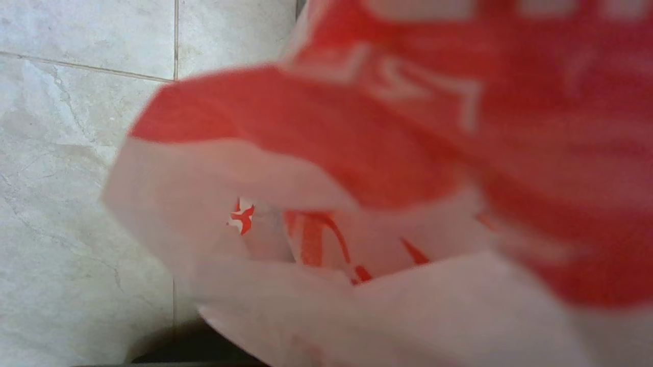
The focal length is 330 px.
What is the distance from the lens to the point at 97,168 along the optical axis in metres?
0.325

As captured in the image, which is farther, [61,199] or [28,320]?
[28,320]

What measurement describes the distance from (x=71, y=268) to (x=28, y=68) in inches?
9.29

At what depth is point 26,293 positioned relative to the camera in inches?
15.56

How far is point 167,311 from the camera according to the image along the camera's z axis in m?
0.470

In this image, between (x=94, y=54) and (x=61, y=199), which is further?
(x=61, y=199)

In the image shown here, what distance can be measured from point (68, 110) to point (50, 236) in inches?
6.16

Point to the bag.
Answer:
[387, 153]

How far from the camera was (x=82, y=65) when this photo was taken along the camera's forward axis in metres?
0.270

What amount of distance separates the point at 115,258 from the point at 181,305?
0.390 feet

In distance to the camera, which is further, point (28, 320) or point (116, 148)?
point (28, 320)

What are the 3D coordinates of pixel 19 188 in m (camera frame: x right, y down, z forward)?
(-0.297, 0.001, 0.320)

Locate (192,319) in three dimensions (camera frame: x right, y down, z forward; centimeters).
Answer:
(-20.0, 19.6, 49.1)

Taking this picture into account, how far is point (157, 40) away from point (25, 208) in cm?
22.5

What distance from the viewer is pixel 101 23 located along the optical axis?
0.256m

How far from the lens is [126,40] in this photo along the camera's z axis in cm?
26.5

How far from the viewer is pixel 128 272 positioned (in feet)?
1.354

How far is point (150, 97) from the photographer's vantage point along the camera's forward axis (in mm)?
297
